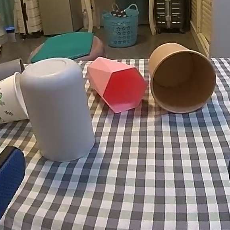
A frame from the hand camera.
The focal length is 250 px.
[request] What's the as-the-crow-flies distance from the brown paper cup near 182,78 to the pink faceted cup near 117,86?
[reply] Roughly 0.114 m.
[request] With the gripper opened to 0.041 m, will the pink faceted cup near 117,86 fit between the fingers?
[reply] No.
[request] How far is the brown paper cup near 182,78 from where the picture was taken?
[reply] Roughly 0.378 m.
